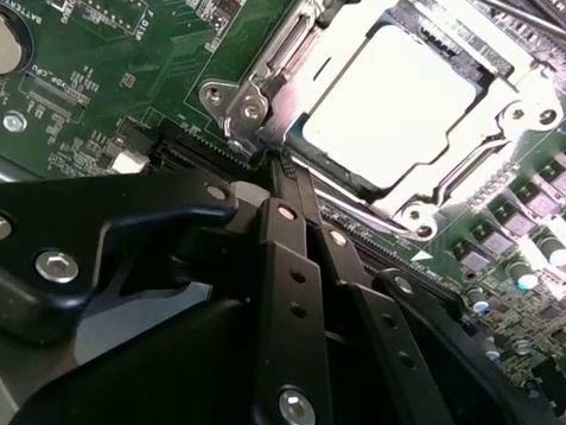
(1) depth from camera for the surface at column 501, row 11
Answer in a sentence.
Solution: The range from the camera to the surface at column 501, row 11 is 14.1 centimetres.
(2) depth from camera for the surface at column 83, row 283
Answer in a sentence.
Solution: The range from the camera to the surface at column 83, row 283 is 7.1 centimetres.
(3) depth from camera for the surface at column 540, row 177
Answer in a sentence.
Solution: The range from the camera to the surface at column 540, row 177 is 17.3 centimetres.
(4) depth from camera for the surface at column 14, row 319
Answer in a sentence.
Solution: The range from the camera to the surface at column 14, row 319 is 6.6 centimetres.
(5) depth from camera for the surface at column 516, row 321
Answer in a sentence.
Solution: The range from the camera to the surface at column 516, row 321 is 21.4 centimetres.
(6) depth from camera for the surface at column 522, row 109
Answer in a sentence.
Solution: The range from the camera to the surface at column 522, row 109 is 15.2 centimetres.
